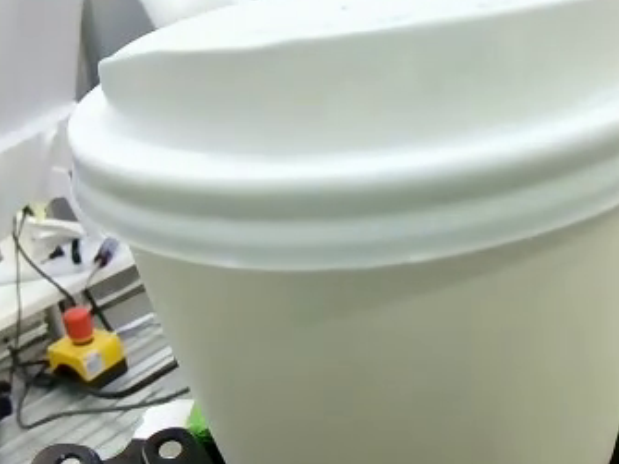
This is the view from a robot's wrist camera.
**Question:** Which has the larger distance to the camera, the spot at column 97, row 23 or the spot at column 124, row 433?
**Answer:** spot at column 97, row 23

**Question:** Compare the spot at column 407, row 241 with the spot at column 41, row 233: which one is closer to the camera?
**Answer:** spot at column 407, row 241

**Question:** Tell me how far into the scene the spot at column 69, row 93 sits, measured from the camera. I need it in cm. Roughly is fine. Number only.
**Answer:** 122

**Question:** How far is the spot at column 133, row 374 from where the picture was taken (cm)? Roughly is fine. Number only.
**Answer:** 87

**Question:** How far away does the spot at column 65, row 294 sit from the point where this was shot (cm)? Roughly is fine. Number only.
**Answer:** 92

